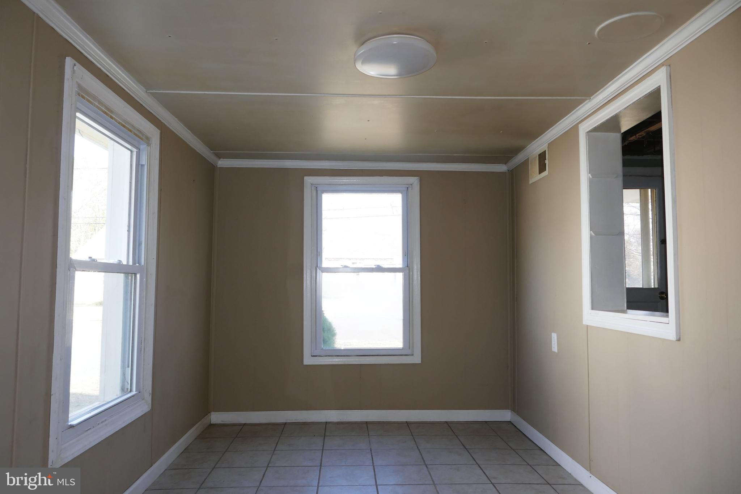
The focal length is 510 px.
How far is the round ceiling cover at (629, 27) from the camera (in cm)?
198.0
